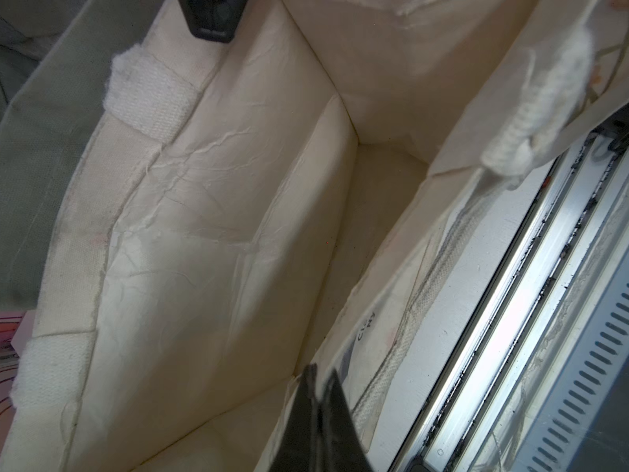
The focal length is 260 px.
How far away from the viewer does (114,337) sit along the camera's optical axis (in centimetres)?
15.4

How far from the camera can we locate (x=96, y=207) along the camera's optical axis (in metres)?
0.13

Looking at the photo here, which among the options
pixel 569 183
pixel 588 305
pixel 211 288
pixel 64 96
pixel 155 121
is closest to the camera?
pixel 155 121

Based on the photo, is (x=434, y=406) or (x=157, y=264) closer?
(x=157, y=264)

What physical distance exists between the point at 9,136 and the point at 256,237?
0.527ft

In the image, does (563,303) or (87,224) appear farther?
(563,303)

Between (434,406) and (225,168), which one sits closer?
(225,168)

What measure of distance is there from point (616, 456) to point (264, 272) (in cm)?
39.0

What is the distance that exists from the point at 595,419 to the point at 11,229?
1.669 feet

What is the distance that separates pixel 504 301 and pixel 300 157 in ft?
0.94

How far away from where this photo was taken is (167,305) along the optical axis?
0.18 m

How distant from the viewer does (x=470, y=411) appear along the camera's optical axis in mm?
305

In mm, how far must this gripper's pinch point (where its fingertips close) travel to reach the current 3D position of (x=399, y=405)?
295

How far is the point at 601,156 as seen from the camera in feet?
0.98

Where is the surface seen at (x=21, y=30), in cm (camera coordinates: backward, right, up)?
(-20.5, -22.8, 14.9)

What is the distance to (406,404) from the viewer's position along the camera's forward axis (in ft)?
1.07

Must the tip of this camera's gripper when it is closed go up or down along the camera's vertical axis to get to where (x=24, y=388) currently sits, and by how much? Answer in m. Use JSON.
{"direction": "down", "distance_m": 0.018}

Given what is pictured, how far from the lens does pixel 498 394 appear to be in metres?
0.30

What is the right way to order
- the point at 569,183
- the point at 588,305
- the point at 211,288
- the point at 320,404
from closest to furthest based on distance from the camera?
the point at 320,404
the point at 211,288
the point at 588,305
the point at 569,183

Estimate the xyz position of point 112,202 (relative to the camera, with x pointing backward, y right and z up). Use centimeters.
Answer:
(-13.3, -10.2, 1.6)

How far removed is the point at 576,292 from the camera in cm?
28.9

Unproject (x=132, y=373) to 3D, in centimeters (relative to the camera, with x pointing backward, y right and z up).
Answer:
(-16.8, -11.5, -8.1)

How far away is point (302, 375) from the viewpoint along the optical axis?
0.281ft

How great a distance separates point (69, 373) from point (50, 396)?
1.1cm

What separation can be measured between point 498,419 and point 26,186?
0.45m

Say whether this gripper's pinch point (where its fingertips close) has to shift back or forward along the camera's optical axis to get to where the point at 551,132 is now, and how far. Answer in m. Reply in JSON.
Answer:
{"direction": "back", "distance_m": 0.027}

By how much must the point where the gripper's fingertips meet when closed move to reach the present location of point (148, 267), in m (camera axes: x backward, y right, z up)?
(-0.068, -0.103, 0.031)
